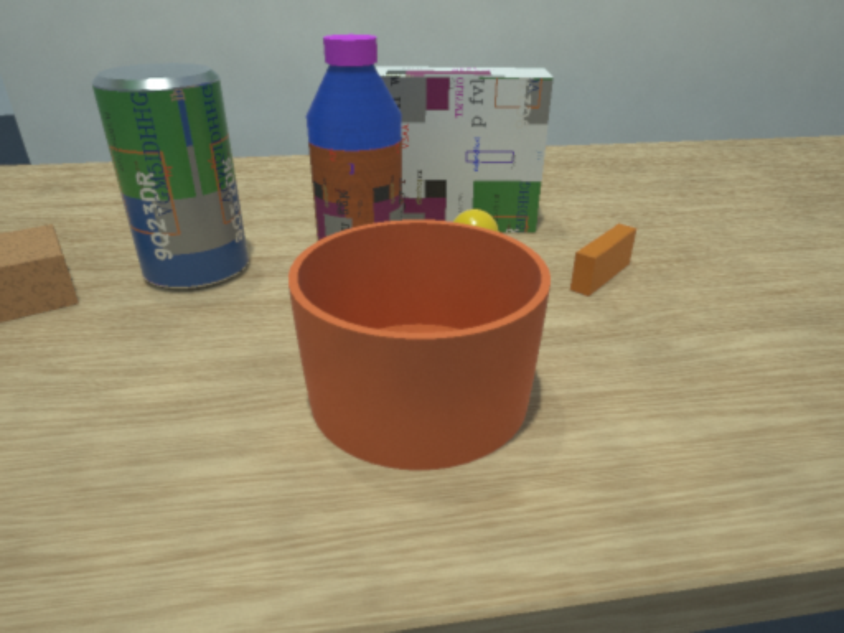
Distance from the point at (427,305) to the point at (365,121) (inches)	4.4
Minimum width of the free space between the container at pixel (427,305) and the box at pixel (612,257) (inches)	3.3
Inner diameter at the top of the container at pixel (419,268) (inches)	3.9
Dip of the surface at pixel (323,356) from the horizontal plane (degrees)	88
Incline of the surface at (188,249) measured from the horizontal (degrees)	90
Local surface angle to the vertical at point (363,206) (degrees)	0
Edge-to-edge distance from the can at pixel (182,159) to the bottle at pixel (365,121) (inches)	1.8
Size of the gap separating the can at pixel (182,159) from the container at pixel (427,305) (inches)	4.2
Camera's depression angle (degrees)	31
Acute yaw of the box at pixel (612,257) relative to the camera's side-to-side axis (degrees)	50
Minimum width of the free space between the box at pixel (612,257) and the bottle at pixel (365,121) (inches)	4.4
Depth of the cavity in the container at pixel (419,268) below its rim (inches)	2.2
